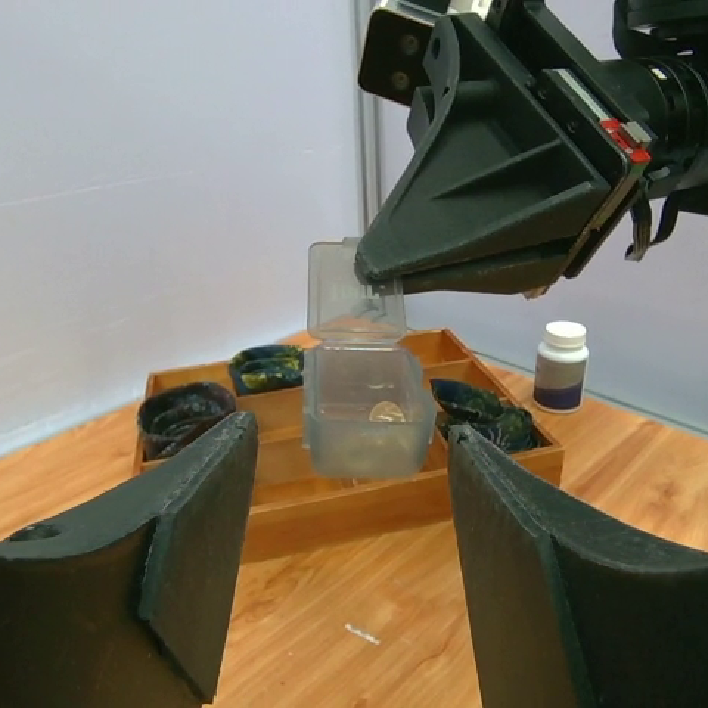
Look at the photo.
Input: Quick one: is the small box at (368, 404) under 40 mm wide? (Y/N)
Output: Y
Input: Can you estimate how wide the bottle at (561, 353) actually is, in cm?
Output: 4.8 cm
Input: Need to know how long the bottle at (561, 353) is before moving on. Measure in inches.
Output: 3.7 in
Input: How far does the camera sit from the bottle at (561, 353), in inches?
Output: 22.7 in
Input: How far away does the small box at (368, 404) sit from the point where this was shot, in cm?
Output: 13.7 cm
